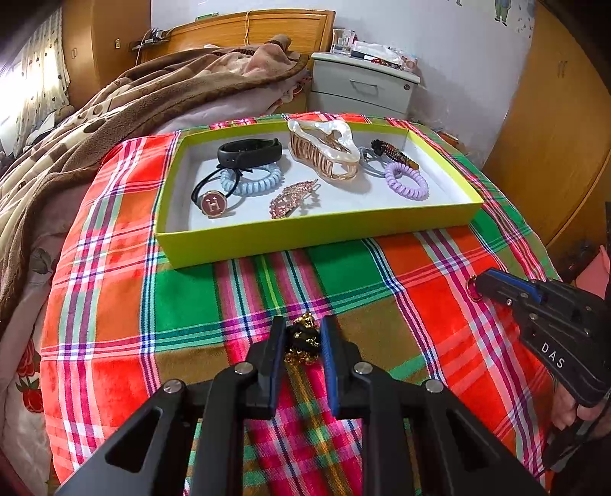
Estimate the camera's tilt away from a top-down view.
39 degrees
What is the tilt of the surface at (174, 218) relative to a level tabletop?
76 degrees
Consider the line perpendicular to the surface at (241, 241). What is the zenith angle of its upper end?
88 degrees
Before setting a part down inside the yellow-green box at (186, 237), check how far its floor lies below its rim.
0.030 m
